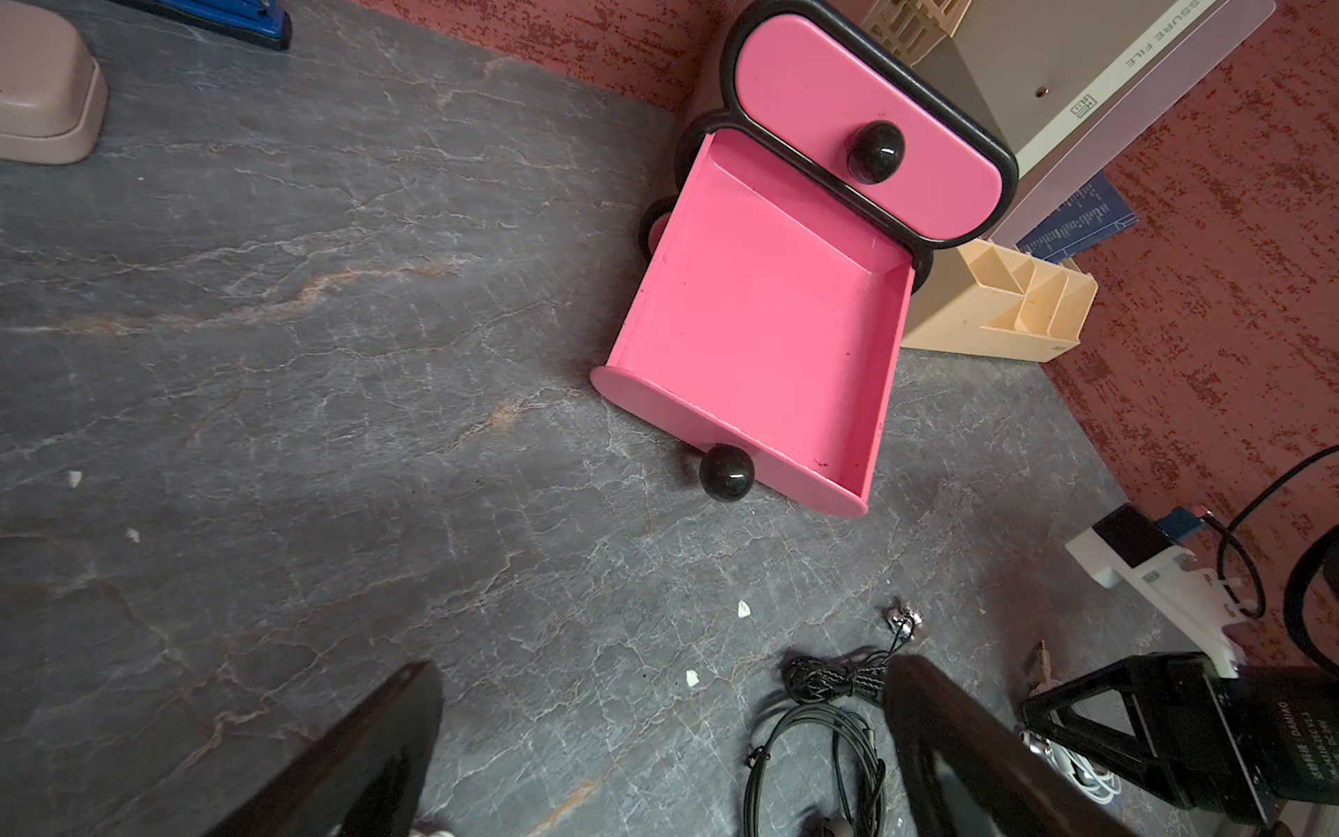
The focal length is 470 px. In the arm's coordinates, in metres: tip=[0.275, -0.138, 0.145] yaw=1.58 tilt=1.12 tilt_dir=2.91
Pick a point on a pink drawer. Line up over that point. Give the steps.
Pink drawer: pixel (760, 327)
Spot straight below the gripper: (522, 721)
Error right in the image ≈ 0.110 m
Error up in the image ≈ 0.209 m
Image right, in the arm's axes = (cos(yaw), sin(yaw)) = (cos(1.58), sin(1.58)) = (-0.009, 1.000)
Image up, in the arm's axes = (-sin(yaw), cos(yaw)) = (-1.000, -0.009)
Move = error right · image right + error up · image up = 0.110 · (-0.009, 1.000) + 0.209 · (-1.000, -0.009) = (-0.210, 0.108) m
Target = tip + move = (0.275, -0.138) + (-0.210, 0.108) = (0.065, -0.030) m
Length of the move = √((-0.210)² + 0.108²) = 0.236 m
Lined up before moving (within 0.02 m)? 0.236 ≥ 0.02, so no
